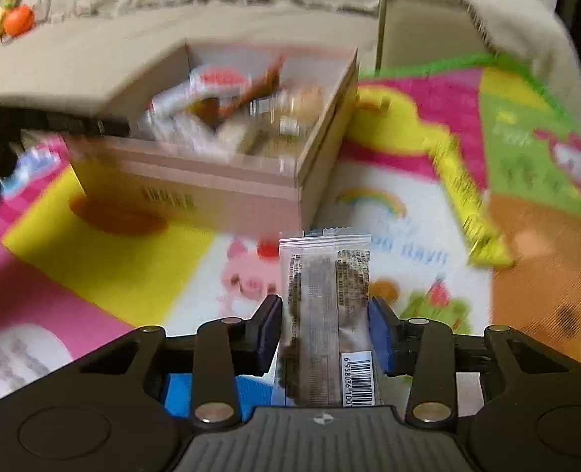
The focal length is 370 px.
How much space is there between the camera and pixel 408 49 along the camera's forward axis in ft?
1.316

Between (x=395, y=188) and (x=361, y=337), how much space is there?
0.186m

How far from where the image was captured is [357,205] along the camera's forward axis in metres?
0.275

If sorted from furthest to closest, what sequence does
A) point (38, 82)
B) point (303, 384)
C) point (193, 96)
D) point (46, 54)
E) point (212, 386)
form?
point (46, 54) → point (38, 82) → point (193, 96) → point (303, 384) → point (212, 386)

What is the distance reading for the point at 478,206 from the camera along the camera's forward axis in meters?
0.248

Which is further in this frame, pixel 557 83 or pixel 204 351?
pixel 557 83

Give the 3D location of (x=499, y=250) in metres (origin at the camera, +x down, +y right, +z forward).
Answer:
(0.012, 0.144, 0.227)

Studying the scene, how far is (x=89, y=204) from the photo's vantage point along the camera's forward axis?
11.17 inches

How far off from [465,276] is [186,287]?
18.5 cm

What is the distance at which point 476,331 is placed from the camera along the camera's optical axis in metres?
0.200

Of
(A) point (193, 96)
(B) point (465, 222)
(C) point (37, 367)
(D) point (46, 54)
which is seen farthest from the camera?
(D) point (46, 54)

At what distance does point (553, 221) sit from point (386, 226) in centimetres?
14.7

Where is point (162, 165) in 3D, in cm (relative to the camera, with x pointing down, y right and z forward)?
(-4.5, -8.5, 22.9)

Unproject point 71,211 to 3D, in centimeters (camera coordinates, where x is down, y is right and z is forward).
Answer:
(-1.8, -19.0, 27.9)

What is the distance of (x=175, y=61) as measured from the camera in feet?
1.148

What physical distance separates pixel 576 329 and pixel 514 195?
130 mm

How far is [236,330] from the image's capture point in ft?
0.317

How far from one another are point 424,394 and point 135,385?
0.183ft

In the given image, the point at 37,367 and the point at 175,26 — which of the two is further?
the point at 175,26

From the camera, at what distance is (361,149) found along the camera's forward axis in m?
0.320

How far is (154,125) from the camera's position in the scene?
30.0cm

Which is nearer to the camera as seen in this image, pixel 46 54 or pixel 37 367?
pixel 37 367

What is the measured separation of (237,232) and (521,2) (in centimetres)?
45.5
